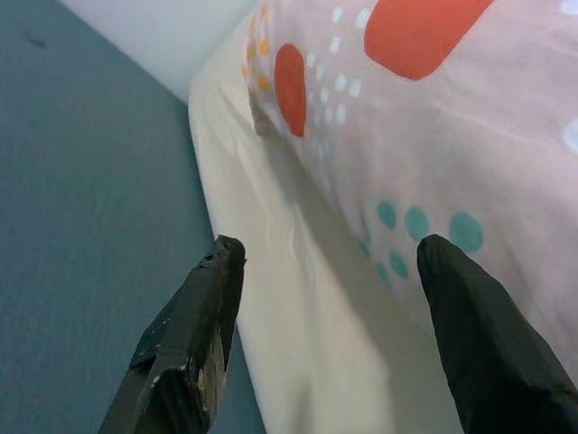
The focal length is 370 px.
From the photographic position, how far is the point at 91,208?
366mm

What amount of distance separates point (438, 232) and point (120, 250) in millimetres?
312

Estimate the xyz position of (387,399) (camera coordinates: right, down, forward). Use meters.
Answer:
(0.063, 0.119, 0.240)

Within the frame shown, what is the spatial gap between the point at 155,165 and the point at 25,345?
300mm

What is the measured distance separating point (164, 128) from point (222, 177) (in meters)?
0.164

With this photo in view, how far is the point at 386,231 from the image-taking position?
0.167m

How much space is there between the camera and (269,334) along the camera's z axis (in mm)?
333

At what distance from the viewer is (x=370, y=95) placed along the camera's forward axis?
0.561 ft

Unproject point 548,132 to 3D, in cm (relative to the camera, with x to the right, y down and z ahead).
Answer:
(7.6, -2.5, 10.9)

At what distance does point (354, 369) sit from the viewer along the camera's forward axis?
0.265 m

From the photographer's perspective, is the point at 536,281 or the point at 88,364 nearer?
the point at 536,281

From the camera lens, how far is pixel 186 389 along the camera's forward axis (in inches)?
2.54

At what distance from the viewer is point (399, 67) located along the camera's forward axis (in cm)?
15.6

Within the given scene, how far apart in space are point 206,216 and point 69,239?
0.646 feet

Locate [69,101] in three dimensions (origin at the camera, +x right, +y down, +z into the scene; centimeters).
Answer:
(-28.0, -14.4, 46.2)

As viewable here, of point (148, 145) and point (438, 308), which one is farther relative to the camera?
point (148, 145)

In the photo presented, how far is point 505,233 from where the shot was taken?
0.372 feet

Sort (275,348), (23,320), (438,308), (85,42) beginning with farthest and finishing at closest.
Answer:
(85,42) > (275,348) > (23,320) > (438,308)

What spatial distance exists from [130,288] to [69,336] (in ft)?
0.233

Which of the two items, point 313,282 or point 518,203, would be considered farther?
point 313,282

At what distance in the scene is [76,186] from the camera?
14.69 inches

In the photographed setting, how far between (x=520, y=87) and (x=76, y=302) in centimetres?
31.8

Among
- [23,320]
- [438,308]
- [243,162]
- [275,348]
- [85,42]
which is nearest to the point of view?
[438,308]
